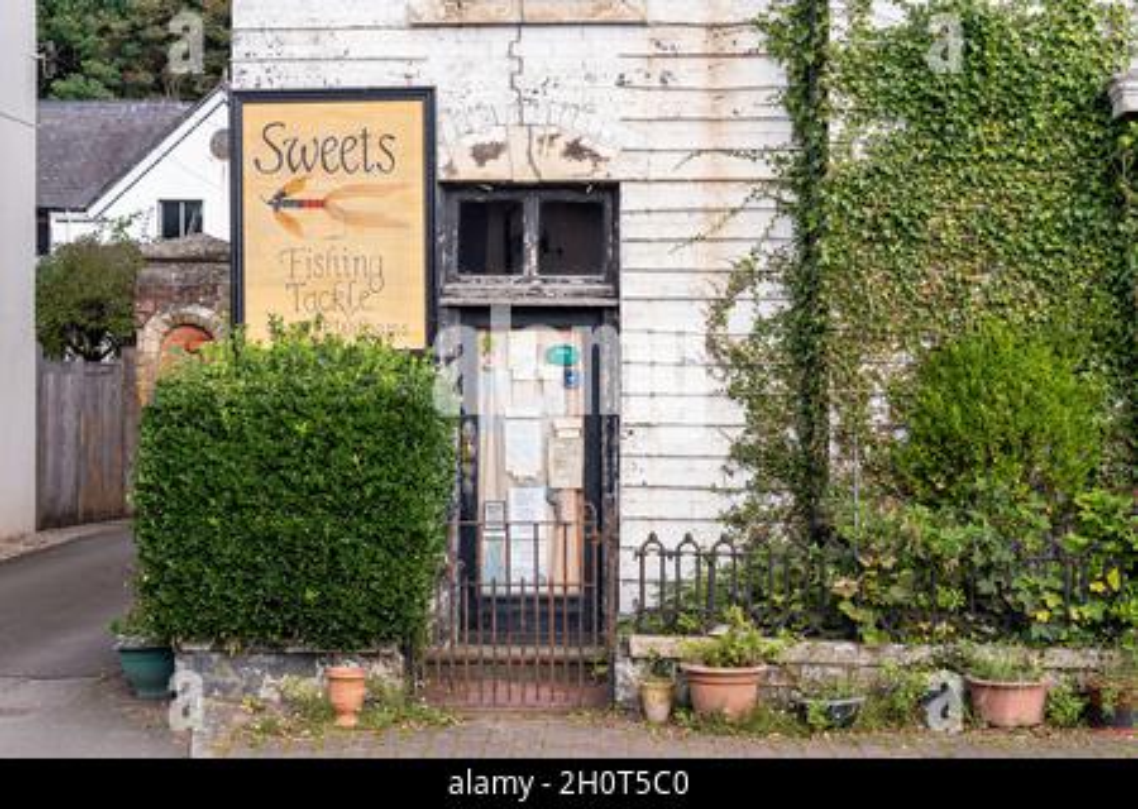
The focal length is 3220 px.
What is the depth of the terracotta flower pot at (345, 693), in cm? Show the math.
Edges: (345, 666), (346, 728)
Real size ≈ 34.4 cm
Apparent size = √((346 − 345)² + (728 − 666)²) = 62 px
Distance from the camera = focal length × real size ÷ apparent size = 3220 × 34.4 ÷ 62 = 1786.6 cm
